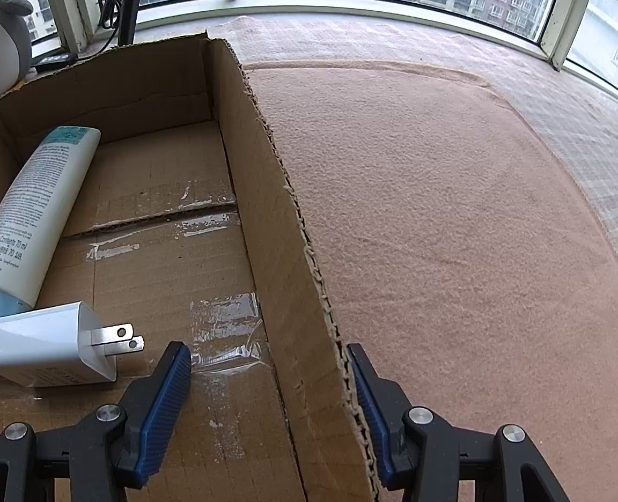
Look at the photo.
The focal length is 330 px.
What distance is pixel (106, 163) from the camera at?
17.0 cm

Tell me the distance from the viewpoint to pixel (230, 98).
14.7 cm

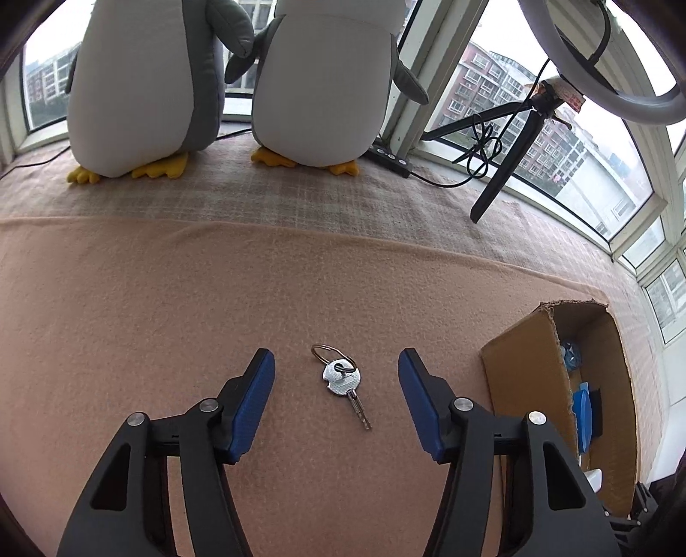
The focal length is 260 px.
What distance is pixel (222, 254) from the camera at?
15.5 cm

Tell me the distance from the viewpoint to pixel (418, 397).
8.6 cm

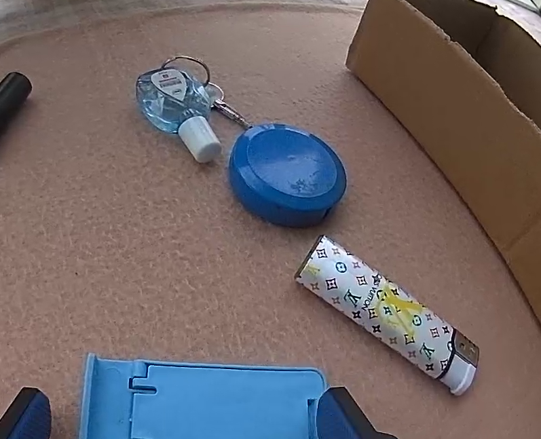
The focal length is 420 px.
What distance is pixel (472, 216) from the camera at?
20.4 cm

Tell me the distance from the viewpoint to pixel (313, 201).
16.0 cm

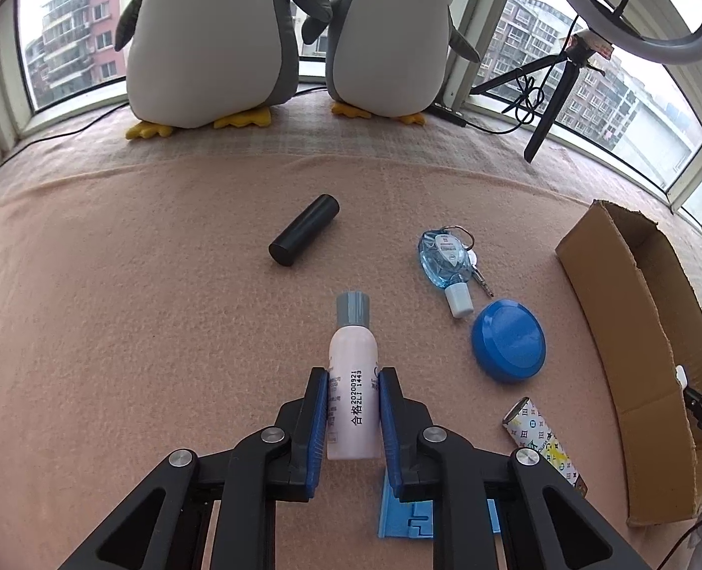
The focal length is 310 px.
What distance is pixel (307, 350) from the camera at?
14.2 cm

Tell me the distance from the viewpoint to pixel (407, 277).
17.5 cm

